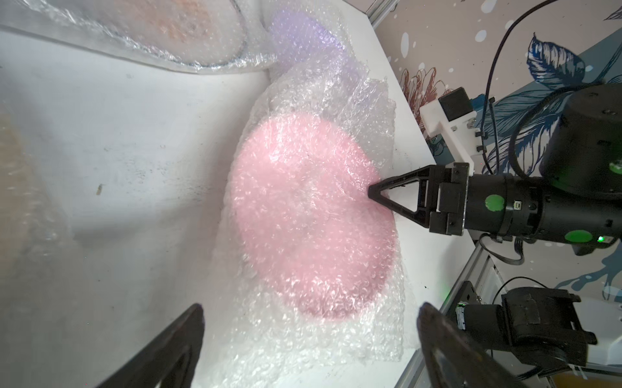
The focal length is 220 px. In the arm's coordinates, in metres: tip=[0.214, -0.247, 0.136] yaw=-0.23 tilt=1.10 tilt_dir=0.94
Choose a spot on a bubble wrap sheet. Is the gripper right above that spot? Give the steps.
Bubble wrap sheet: at (206, 37)
Where the gripper would land: (221, 314)
Offset right in the image ≈ -0.074 m
Offset up in the image ≈ 0.265 m
Image right, in the arm's axes = (cos(yaw), sin(yaw)) = (cos(-0.23), sin(-0.23)) = (0.974, -0.228)
Image up, in the arm's axes = (-sin(yaw), cos(yaw)) = (0.228, 0.974)
Move = offset right · image right + offset up · image up = -0.074 · (0.974, -0.228) + 0.265 · (0.228, 0.974) = (-0.012, 0.275) m
New position = tip + move = (0.214, -0.247) + (-0.012, 0.275) = (0.202, 0.028) m
Distance to move = √((-0.012)² + 0.275²) = 0.275 m
Lined up (within 0.02 m)? 0.275 ≥ 0.02, so no
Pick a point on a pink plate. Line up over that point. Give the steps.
Pink plate: at (318, 235)
Where the gripper would land: (221, 314)
Offset right in the image ≈ 0.053 m
Offset up in the image ≈ 0.058 m
Image right, in the arm's axes = (cos(yaw), sin(yaw)) = (cos(-0.23), sin(-0.23)) = (0.974, -0.228)
Image up, in the arm's axes = (-sin(yaw), cos(yaw)) = (0.228, 0.974)
Move = offset right · image right + offset up · image up = 0.053 · (0.974, -0.228) + 0.058 · (0.228, 0.974) = (0.065, 0.044) m
New position = tip + move = (0.214, -0.247) + (0.065, 0.044) = (0.279, -0.203) m
Distance to move = √(0.065² + 0.044²) = 0.078 m
Lined up before the move (within 0.02 m)? 0.078 ≥ 0.02, so no
